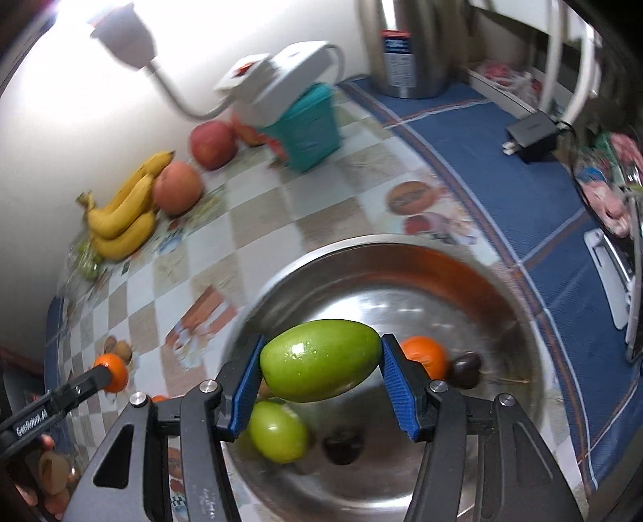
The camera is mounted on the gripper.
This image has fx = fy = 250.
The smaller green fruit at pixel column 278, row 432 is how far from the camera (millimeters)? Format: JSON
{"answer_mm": 141}
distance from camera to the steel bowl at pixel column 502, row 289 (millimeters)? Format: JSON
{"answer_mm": 135}
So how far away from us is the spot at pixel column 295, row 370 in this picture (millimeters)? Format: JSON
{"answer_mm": 95}
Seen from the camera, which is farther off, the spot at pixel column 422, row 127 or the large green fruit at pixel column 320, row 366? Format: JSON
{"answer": "spot at pixel column 422, row 127"}
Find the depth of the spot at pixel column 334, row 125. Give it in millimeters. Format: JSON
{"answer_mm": 237}
